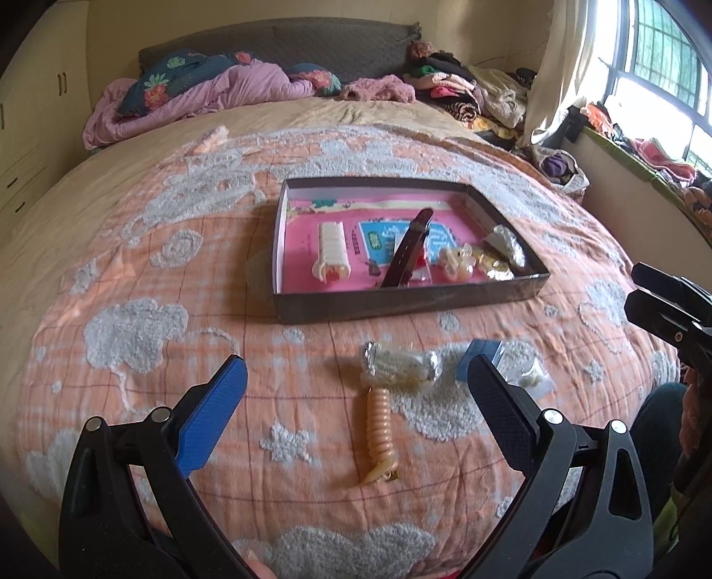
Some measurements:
Input: How far into the scene is the spot at pixel (x=204, y=114), counting from the camera? Roughly is fine.
Output: 106 centimetres
Input: Distance of the spot at pixel (x=220, y=307) from camera < 40 centimetres? (yes/no)
Output: yes
Input: Please report the distance between the lens and the spot at pixel (x=525, y=94). Roughly is fine.
Output: 127 centimetres
Input: Pick the farther one: the spot at pixel (x=281, y=216) or the spot at pixel (x=329, y=421).
Output: the spot at pixel (x=281, y=216)
Input: Checking: how far is the spot at pixel (x=204, y=114) from the spot at pixel (x=525, y=94)? Roughly is fine.
Output: 200 centimetres
Input: Measured from the camera, is the spot at pixel (x=515, y=90) farther than the spot at pixel (x=211, y=488)? (yes/no)
Output: yes
